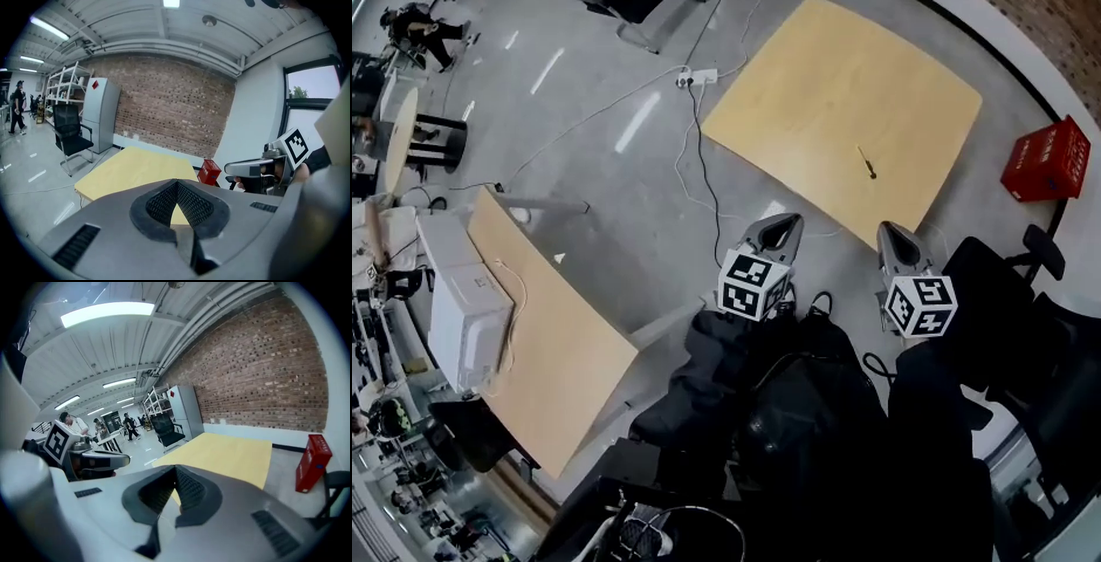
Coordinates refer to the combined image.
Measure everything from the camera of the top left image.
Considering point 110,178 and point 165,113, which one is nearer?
point 110,178

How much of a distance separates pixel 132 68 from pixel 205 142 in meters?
2.424

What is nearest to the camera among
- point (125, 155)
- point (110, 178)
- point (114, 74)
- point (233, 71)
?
point (110, 178)

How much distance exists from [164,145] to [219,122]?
1384mm

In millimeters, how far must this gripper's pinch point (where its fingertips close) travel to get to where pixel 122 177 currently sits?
388

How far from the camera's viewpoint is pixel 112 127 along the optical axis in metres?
1.621

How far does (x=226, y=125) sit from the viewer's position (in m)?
1.775

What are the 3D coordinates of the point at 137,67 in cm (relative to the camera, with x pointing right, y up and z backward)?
(-86.3, 161.8, -140.3)

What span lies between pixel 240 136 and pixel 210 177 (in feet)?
2.988

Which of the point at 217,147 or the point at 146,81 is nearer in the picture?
the point at 146,81

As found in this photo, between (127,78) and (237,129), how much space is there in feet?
8.536

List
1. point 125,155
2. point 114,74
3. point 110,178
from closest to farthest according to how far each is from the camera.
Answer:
point 110,178
point 125,155
point 114,74

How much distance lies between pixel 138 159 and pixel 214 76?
2.145m

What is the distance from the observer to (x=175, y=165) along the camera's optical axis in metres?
0.624

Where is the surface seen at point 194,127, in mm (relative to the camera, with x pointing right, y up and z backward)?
(408, 255, -1780)

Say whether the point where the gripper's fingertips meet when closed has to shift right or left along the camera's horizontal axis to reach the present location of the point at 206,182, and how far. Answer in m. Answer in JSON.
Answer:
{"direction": "right", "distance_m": 0.492}

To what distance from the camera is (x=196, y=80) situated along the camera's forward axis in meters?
1.529

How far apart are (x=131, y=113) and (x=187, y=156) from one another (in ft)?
5.413

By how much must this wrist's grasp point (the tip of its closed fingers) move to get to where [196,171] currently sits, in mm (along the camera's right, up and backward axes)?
(501, -755, -1804)

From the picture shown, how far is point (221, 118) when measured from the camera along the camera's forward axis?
1735 mm

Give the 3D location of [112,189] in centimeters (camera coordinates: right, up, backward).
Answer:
(-26.2, -21.0, -26.1)

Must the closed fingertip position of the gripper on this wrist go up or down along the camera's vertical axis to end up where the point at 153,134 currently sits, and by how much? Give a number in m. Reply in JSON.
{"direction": "up", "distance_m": 0.153}

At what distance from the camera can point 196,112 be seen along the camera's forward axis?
5.561 feet

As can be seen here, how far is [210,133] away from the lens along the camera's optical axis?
1.814 m

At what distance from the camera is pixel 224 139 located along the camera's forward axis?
1756 millimetres

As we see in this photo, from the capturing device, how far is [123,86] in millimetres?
1501

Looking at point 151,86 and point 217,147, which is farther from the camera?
point 217,147
